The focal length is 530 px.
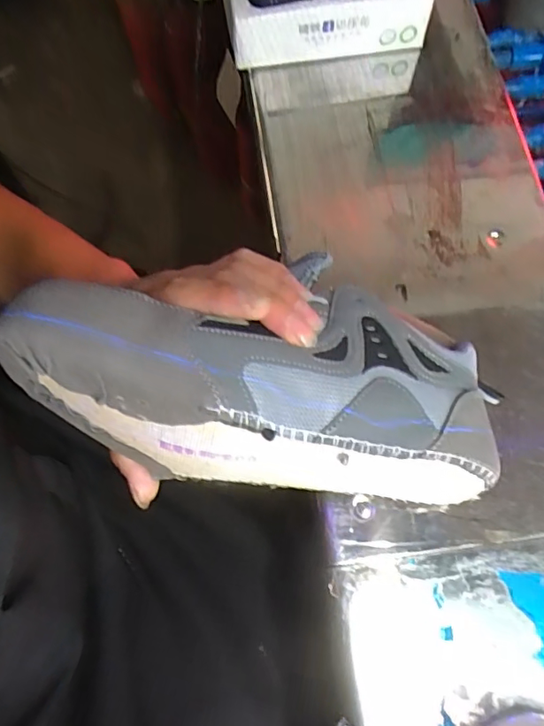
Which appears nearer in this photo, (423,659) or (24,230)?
(423,659)

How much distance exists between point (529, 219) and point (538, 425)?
7.04 inches

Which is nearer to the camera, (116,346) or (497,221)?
(116,346)

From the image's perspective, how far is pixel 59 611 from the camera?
39.3cm

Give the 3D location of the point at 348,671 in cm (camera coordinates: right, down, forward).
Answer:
(4.8, 19.7, 33.1)

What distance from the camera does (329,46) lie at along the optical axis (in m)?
0.497

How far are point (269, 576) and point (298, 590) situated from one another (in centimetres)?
3.0

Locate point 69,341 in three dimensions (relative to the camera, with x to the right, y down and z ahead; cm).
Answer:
(-8.7, -0.9, 22.5)

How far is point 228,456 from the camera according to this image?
0.273 meters

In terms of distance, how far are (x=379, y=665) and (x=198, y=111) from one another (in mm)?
1136

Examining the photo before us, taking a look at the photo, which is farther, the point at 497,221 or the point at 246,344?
the point at 497,221

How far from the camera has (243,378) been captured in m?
0.247

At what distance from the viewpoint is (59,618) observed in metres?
0.392

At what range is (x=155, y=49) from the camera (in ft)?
3.714

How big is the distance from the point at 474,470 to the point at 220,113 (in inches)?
39.47

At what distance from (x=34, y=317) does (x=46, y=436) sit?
0.302 meters

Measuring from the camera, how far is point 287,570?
1.614 feet

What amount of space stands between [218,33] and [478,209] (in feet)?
2.202

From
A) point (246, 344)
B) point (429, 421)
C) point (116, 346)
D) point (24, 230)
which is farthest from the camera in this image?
point (24, 230)

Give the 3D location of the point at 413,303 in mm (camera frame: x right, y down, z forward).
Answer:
(111, -46, 414)

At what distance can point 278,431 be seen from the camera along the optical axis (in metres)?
0.258

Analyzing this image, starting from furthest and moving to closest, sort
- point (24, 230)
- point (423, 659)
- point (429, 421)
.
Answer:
point (24, 230)
point (423, 659)
point (429, 421)

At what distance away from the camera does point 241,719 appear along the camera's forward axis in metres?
0.445
